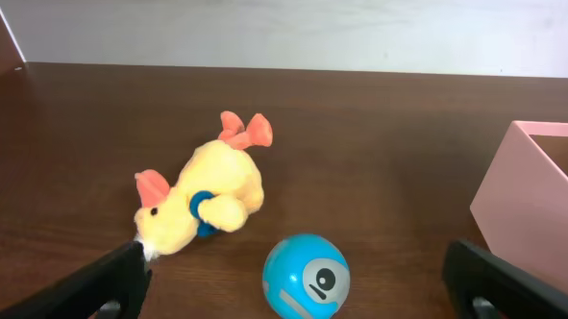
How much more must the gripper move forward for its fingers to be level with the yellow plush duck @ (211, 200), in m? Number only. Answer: 0.129
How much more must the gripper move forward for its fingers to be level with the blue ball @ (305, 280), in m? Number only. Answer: 0.061
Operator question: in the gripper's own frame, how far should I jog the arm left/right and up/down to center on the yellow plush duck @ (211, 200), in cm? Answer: 6.8 left / 7.3 down
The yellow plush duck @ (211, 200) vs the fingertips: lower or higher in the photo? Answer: Higher.
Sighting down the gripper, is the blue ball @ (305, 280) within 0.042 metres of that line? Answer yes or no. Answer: No.
